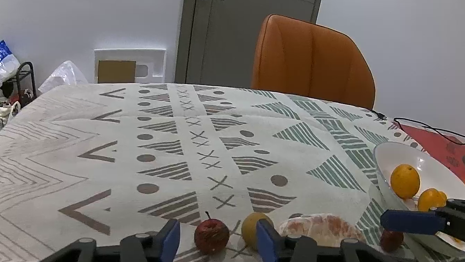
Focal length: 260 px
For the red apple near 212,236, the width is 1 in.
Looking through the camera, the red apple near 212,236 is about 7 in away.
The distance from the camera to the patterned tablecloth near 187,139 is 12 in.
